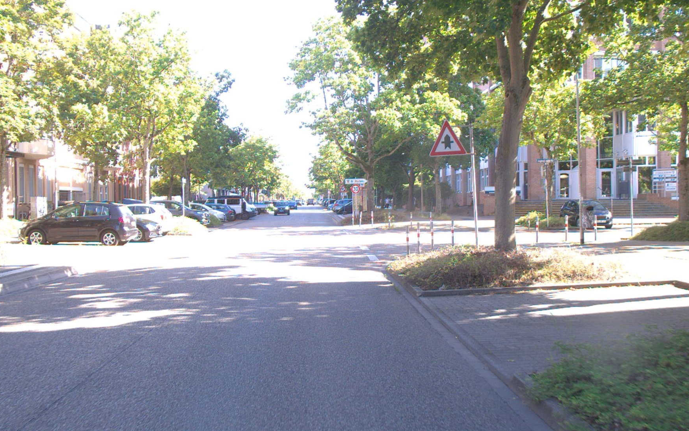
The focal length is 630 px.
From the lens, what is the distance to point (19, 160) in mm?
39289

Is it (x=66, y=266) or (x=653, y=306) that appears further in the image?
(x=66, y=266)

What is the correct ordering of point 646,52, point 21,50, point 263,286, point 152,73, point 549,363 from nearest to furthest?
point 549,363, point 263,286, point 646,52, point 21,50, point 152,73

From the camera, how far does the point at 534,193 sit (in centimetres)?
4845

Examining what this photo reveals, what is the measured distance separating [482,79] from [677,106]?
10.9 meters

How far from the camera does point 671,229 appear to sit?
20463mm

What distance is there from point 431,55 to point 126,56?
1743 cm

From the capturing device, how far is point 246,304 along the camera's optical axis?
979 cm

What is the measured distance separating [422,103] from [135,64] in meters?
18.4

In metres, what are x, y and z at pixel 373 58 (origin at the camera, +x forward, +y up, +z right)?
(14.75, 3.50, 0.69)

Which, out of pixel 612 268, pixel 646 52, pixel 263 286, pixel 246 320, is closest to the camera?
pixel 246 320

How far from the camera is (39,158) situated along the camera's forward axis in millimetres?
40255

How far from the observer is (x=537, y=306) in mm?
9075

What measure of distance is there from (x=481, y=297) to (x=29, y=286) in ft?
29.6

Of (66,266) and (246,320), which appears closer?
(246,320)

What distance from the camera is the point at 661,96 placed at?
67.8 feet

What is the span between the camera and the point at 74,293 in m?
11.6

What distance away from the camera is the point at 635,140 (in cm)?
4612

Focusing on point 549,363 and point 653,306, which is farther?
point 653,306

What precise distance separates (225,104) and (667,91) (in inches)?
1145

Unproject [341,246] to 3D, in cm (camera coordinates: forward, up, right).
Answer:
(2113, -99, -10)

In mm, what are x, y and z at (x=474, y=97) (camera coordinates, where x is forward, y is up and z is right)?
(45916, 8142, 9444)

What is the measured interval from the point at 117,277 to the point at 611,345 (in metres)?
11.7
